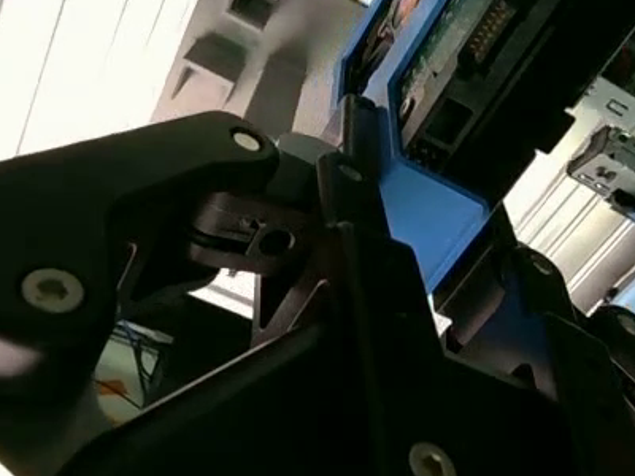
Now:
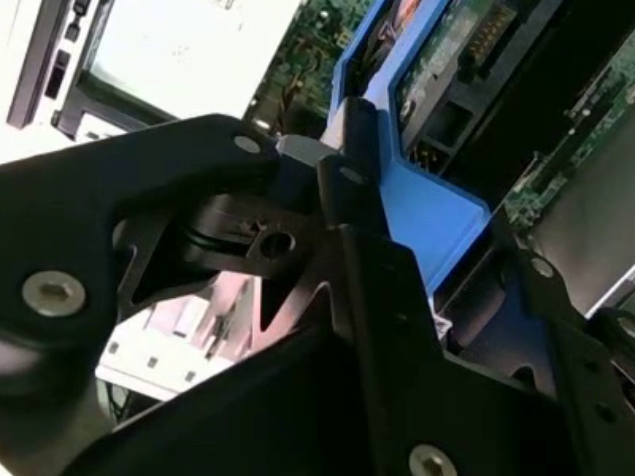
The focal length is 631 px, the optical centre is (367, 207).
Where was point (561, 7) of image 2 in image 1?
moved
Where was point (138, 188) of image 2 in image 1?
on the gripper
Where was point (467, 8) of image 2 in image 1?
moved
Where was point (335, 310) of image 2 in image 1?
on the gripper
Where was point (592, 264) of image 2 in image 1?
out of view
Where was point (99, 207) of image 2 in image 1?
on the gripper
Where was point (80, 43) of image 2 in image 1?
out of view
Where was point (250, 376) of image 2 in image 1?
on the gripper
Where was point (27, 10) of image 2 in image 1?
out of view
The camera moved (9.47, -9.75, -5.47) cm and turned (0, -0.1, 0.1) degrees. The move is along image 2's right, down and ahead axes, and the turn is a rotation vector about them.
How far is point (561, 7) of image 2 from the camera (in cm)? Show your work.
Same point in image 1: it moved, so can't triangulate
Estimated depth: about 12.2 cm
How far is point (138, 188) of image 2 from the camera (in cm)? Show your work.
Same point in image 1: it moves with the camera, so can't triangulate
Estimated depth: about 8.8 cm
